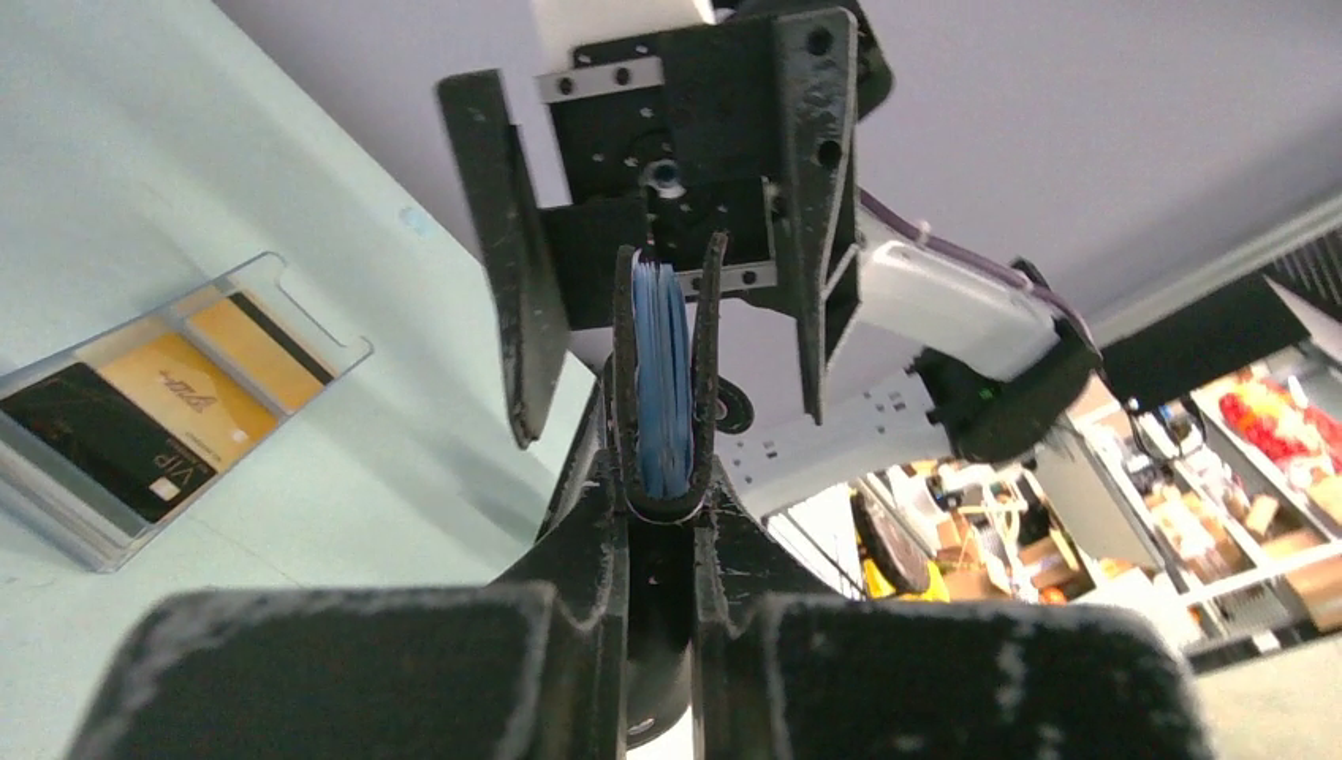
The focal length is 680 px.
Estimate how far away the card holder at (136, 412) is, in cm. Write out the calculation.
Real size ≈ 19.3 cm
Edge pixels: (14, 512), (281, 285)
Size in pixels = √((281 − 14)² + (512 − 285)²) = 350 px
Depth = focal length × real size / size in pixels = 680 × 19.3 / 350 = 37.5 cm
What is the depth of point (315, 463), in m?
0.472
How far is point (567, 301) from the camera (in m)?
0.265
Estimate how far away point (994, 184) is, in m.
0.714
